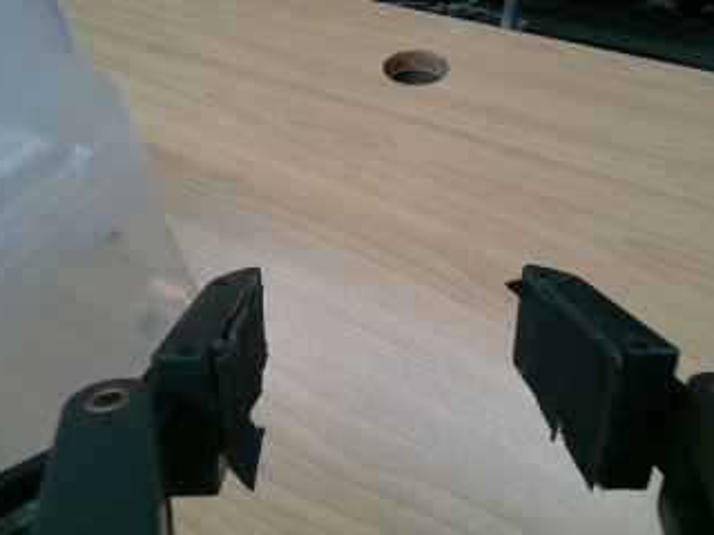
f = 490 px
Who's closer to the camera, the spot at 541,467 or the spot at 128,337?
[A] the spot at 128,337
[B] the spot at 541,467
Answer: B
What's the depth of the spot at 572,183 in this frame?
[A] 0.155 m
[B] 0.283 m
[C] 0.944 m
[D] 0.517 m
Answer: B
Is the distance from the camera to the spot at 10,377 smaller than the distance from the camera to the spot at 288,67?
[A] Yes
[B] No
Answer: A
